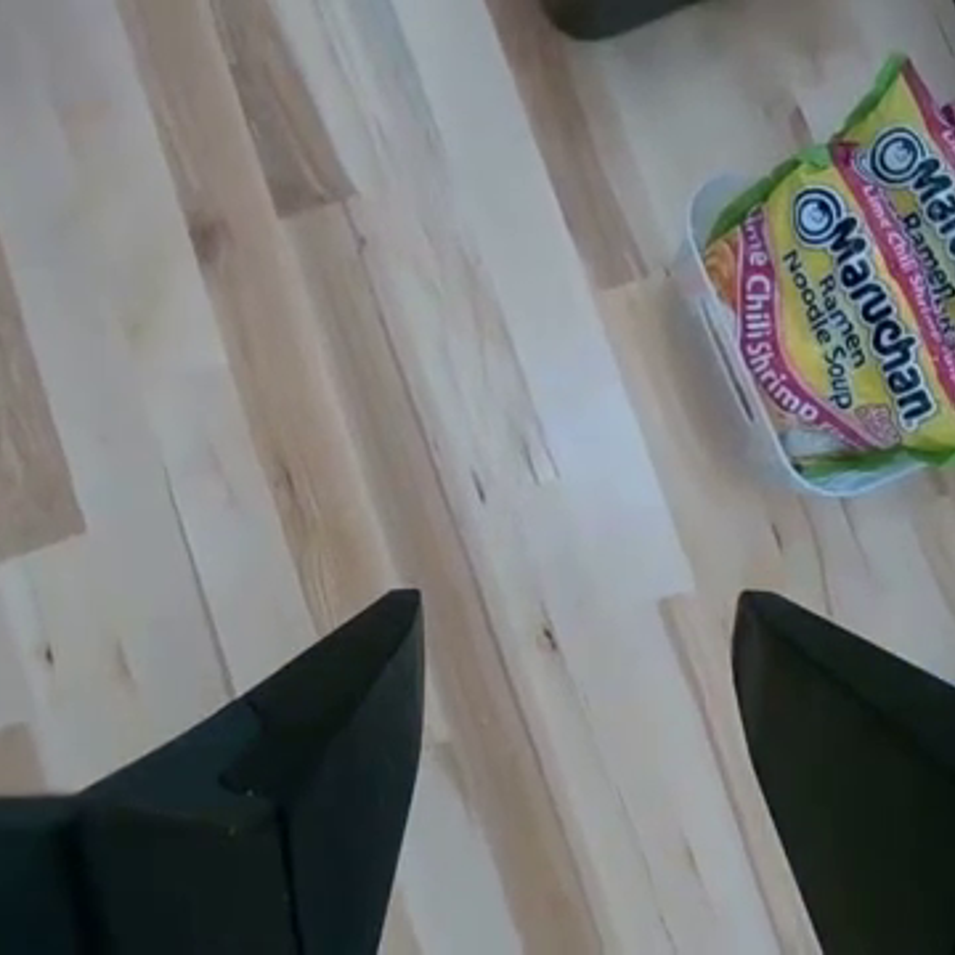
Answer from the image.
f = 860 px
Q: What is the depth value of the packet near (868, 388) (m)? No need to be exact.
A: 0.32 m.
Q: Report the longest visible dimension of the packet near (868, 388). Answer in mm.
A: 119 mm.
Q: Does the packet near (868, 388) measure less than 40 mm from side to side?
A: No.
